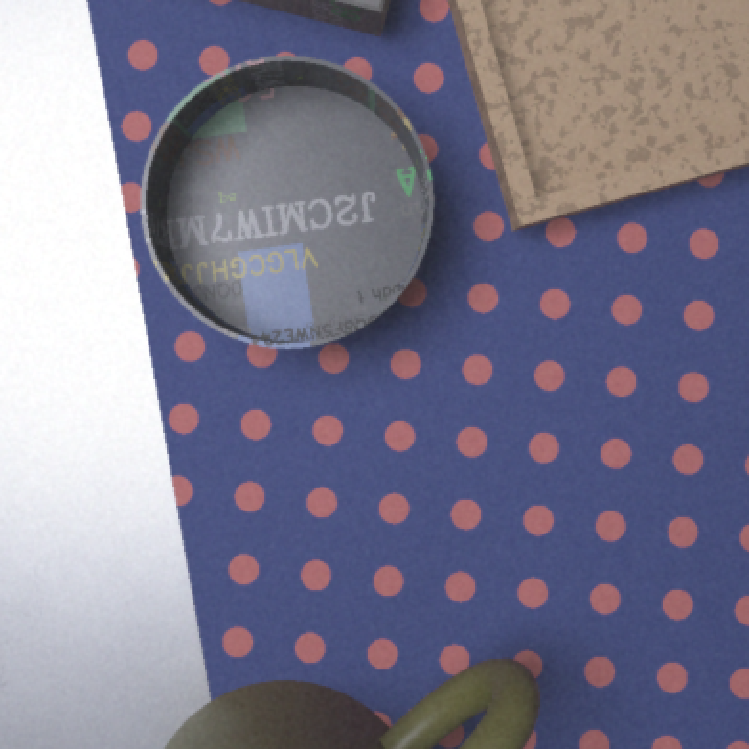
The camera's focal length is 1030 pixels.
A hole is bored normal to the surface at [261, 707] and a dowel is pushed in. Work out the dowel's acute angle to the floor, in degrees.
2 deg
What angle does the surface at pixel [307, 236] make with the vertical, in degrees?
90 deg
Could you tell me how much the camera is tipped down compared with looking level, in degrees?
88 deg
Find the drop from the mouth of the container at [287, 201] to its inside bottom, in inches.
0.9 inches
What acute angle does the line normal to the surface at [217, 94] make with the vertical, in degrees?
89 deg
